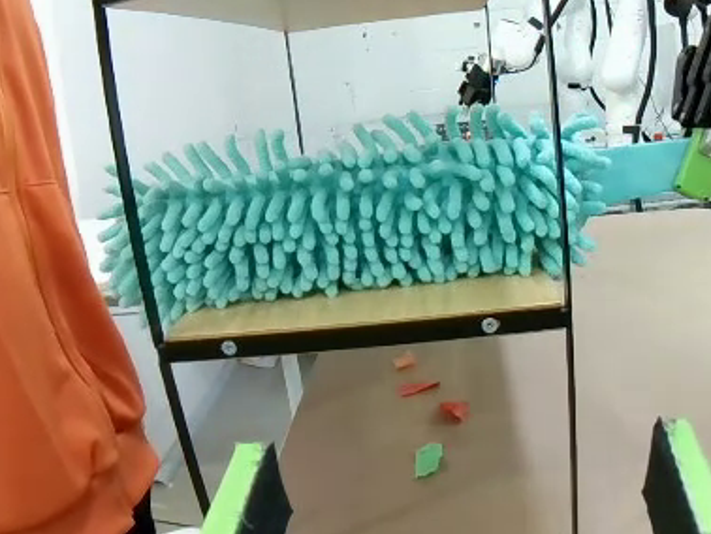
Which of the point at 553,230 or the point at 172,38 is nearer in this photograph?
the point at 553,230

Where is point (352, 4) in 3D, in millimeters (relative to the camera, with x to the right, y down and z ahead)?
(-4, -178, 440)

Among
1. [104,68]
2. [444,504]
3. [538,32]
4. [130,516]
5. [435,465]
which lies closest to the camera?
[104,68]

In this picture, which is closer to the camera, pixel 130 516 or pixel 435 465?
pixel 435 465

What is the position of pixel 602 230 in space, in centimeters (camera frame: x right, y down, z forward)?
(37.4, -5.4, 98.5)

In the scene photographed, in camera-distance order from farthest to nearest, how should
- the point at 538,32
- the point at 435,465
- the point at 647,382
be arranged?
1. the point at 538,32
2. the point at 647,382
3. the point at 435,465

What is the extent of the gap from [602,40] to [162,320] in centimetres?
213.6

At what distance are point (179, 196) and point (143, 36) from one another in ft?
7.743

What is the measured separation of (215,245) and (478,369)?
1.099ft

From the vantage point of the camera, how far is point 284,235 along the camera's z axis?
357 mm

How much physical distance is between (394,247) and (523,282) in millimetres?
69

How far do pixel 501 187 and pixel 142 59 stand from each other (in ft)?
7.831

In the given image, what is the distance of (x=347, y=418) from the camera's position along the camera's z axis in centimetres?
56.6

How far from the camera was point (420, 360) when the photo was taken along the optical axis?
0.652 metres

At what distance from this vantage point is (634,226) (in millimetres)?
991

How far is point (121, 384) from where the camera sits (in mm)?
662

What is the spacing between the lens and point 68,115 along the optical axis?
1835 mm

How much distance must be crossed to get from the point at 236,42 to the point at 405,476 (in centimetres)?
337.0

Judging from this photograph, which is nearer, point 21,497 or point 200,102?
point 21,497

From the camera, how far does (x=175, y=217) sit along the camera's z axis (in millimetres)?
363

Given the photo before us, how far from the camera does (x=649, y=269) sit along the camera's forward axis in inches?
31.32

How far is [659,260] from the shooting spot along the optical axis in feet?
2.689

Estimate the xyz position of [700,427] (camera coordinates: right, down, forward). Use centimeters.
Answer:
(25.6, 12.3, 45.5)
